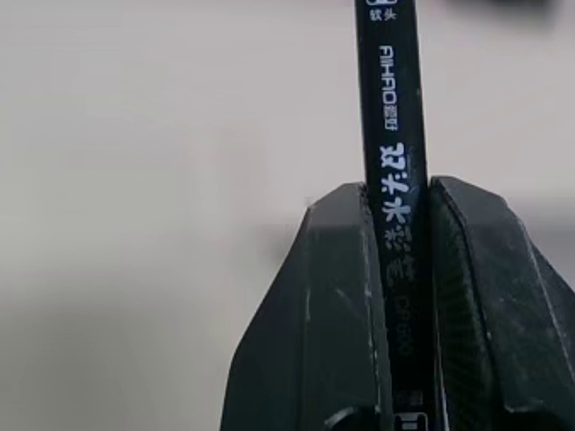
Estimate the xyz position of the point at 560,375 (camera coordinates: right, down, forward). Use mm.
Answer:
(25, 15, 61)

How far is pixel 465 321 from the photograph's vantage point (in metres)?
0.069

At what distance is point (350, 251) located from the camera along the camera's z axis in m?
0.079

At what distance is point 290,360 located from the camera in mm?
66

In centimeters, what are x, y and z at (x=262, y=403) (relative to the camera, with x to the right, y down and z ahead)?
(-0.2, 1.7, 6.3)

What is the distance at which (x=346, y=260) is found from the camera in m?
0.077

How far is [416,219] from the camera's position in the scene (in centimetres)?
9.2

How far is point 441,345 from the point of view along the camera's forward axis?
0.255 ft

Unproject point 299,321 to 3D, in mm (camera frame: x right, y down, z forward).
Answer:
(1, 11, 69)

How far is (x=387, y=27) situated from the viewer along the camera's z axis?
0.322ft

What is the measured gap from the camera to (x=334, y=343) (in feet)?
0.215

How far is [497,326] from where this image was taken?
65mm
